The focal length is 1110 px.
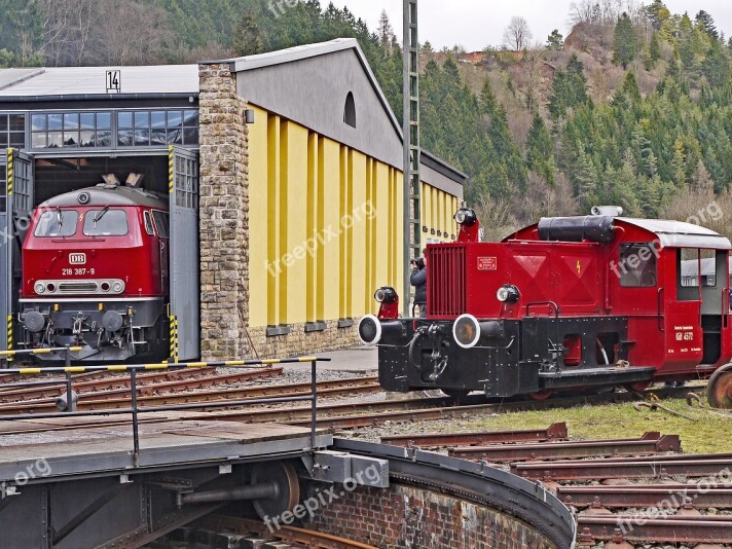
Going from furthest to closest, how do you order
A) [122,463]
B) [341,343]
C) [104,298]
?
1. [341,343]
2. [104,298]
3. [122,463]

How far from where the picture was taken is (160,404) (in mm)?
15013

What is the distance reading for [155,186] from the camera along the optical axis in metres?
24.9

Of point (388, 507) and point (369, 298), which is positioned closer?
point (388, 507)

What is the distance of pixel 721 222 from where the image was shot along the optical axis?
250 ft

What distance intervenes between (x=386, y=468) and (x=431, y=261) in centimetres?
490

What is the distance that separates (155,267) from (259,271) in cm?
371

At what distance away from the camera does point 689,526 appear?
739cm

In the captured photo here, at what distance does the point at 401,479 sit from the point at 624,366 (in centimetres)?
581

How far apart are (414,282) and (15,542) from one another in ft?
25.7

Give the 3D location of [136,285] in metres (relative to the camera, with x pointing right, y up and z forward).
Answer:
(-4.19, -0.20, 20.14)

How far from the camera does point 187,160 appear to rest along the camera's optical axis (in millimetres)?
22181

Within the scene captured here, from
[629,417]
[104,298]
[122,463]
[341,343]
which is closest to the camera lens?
[122,463]

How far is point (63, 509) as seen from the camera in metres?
9.13

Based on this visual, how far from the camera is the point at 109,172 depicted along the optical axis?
2516 cm

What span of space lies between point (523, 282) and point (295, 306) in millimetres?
12884

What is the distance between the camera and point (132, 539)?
9711 mm

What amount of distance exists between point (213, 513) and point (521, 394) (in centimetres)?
501

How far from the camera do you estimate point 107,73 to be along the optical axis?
23.3 meters

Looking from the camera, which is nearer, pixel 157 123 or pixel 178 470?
pixel 178 470

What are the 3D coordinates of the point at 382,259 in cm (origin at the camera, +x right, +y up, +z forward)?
(54, 48, 3558)

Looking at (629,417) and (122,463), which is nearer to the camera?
(122,463)

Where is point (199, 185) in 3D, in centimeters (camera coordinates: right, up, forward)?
(-340, 182, 2264)
